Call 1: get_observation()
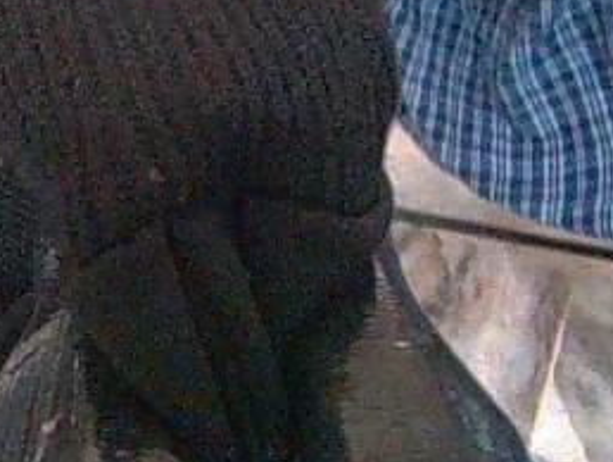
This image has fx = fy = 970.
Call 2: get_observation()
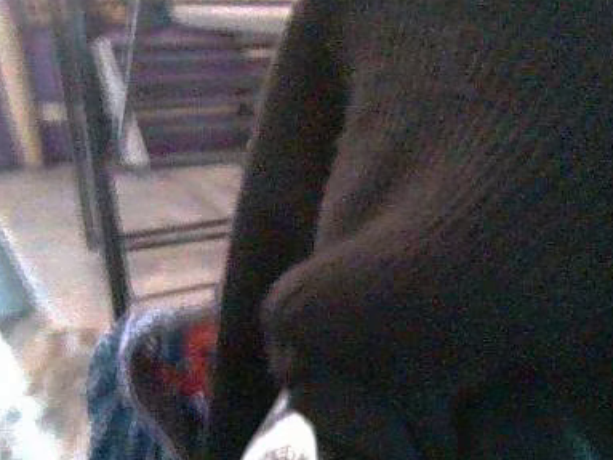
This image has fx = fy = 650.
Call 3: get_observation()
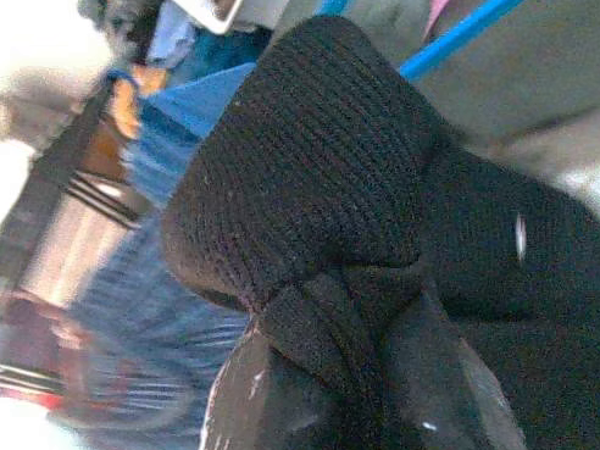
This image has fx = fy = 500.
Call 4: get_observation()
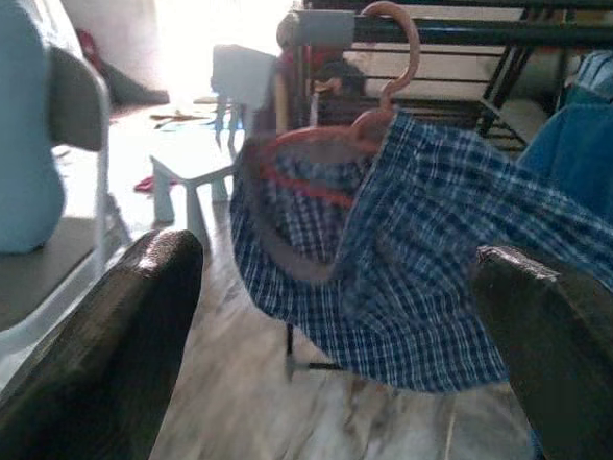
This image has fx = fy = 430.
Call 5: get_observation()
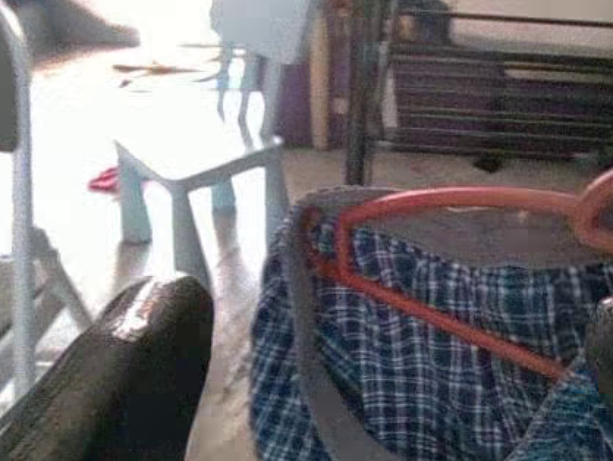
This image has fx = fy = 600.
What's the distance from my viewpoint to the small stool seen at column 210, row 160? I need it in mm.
1067

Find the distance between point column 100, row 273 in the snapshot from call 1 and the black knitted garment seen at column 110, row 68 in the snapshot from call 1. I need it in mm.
14

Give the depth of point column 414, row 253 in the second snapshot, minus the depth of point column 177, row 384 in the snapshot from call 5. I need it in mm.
-25

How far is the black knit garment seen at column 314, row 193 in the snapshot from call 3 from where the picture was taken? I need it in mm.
61

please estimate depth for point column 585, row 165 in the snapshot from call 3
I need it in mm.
884

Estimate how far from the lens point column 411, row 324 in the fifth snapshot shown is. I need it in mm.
295

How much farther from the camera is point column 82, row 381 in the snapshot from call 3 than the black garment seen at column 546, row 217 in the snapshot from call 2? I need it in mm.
661

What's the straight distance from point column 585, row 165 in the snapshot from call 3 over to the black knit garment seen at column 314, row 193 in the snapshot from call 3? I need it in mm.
976

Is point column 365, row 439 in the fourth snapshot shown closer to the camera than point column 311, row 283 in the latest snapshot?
nope

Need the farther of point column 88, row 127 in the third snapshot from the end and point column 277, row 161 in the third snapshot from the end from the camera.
point column 88, row 127 in the third snapshot from the end

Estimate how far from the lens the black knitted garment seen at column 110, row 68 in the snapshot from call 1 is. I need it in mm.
65

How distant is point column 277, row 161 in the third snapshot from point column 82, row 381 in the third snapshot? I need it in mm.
764

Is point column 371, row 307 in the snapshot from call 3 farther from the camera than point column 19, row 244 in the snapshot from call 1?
nope

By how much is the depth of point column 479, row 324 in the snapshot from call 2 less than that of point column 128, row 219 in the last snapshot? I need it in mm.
1245

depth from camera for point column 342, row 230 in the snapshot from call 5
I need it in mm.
308

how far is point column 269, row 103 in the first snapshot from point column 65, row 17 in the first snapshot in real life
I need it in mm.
16

